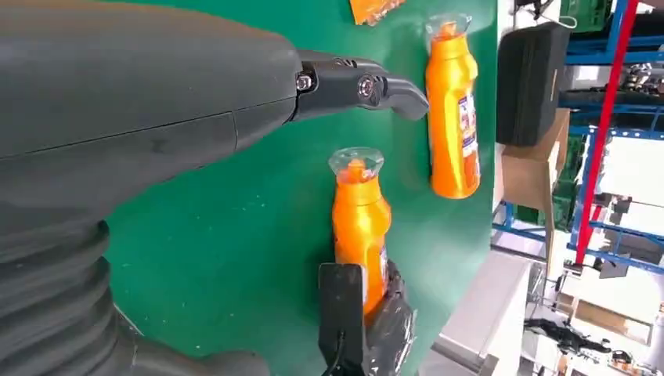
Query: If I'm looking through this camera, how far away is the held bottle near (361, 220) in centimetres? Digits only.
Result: 34.5
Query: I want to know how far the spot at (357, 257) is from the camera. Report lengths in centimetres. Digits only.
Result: 35.7
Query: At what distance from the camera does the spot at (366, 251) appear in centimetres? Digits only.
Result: 35.6
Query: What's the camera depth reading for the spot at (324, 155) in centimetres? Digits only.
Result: 36.4
